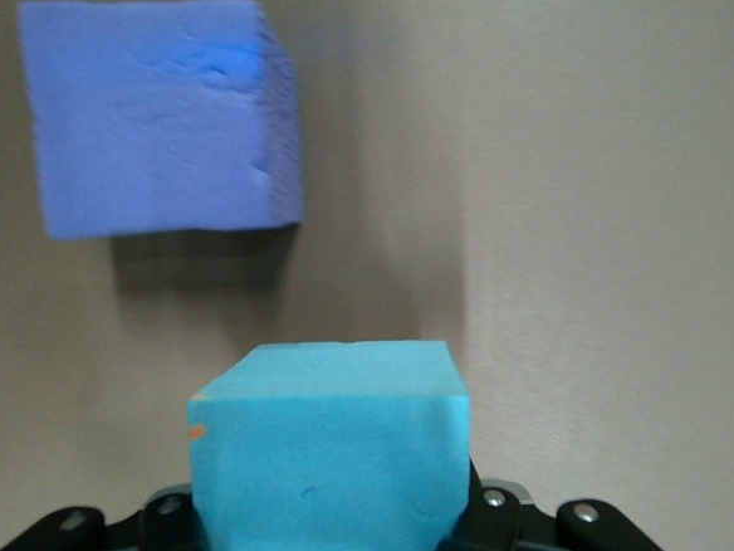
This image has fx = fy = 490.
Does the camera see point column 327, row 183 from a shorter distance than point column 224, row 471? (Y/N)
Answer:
N
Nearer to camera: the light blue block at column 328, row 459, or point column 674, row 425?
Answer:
light blue block at column 328, row 459
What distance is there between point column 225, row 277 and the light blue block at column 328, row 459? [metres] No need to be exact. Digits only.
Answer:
0.11
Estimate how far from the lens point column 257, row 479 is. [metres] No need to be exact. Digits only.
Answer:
0.10
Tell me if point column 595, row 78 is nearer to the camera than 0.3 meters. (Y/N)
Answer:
Y
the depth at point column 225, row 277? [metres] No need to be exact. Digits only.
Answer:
0.19
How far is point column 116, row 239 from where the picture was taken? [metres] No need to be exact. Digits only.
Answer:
0.19
